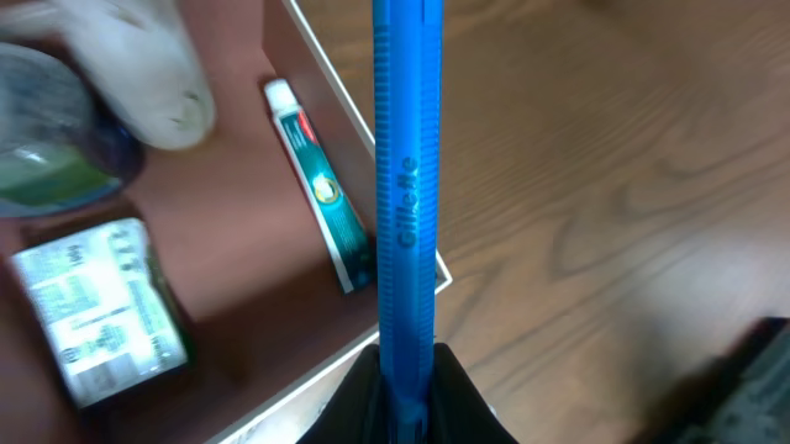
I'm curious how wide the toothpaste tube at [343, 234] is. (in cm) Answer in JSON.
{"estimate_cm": 2.2}
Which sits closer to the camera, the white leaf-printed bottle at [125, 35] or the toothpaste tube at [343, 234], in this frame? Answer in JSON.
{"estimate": "white leaf-printed bottle"}
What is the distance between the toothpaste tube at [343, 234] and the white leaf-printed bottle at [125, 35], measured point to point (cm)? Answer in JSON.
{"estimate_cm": 16.3}
